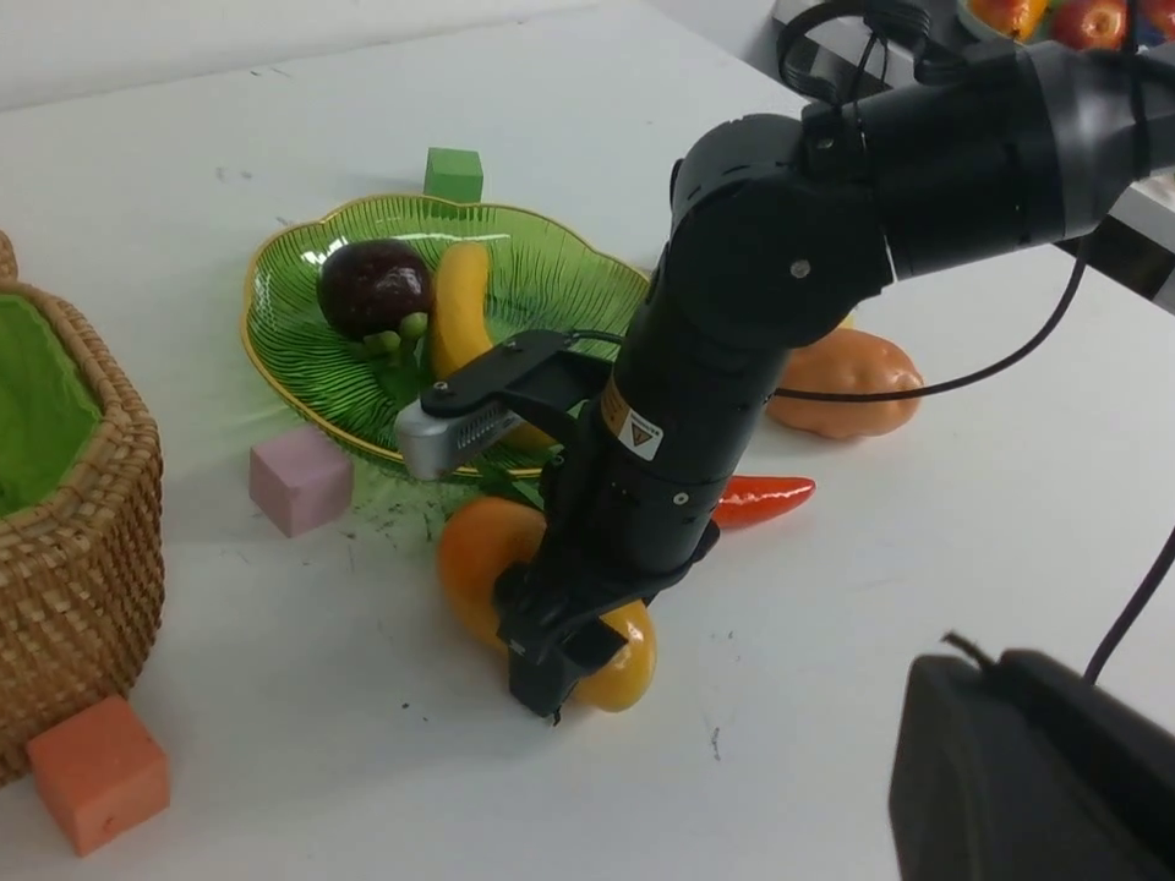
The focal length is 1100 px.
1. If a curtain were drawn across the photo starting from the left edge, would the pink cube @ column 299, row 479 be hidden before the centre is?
yes
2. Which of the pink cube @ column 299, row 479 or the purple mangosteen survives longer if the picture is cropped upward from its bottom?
the purple mangosteen
